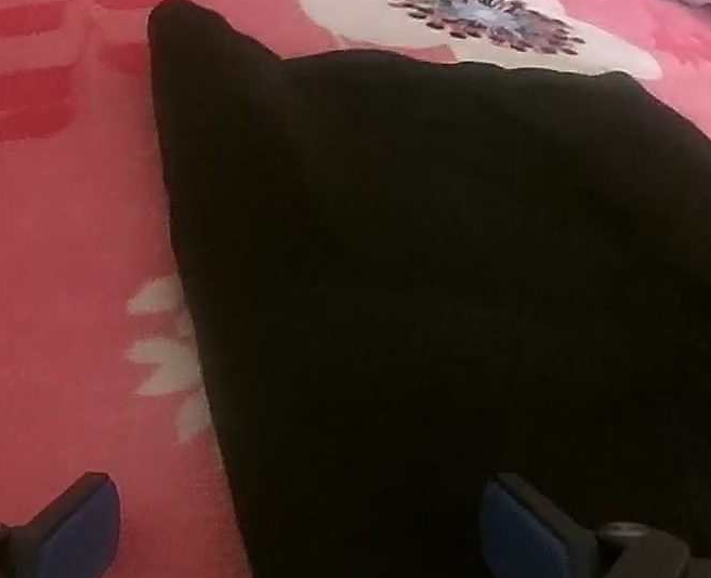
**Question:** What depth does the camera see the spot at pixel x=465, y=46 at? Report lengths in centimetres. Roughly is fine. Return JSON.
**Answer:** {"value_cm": 46}

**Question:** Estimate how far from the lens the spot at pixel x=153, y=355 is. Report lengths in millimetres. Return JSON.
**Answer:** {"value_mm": 207}

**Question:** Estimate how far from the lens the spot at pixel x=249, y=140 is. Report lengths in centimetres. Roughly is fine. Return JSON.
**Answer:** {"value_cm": 27}

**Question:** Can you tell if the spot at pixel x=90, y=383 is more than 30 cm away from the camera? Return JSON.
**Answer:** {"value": false}

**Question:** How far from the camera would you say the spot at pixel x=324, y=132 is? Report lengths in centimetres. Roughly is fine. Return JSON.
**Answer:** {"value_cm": 29}

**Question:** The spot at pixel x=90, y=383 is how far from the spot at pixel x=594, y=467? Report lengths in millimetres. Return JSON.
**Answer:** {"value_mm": 127}

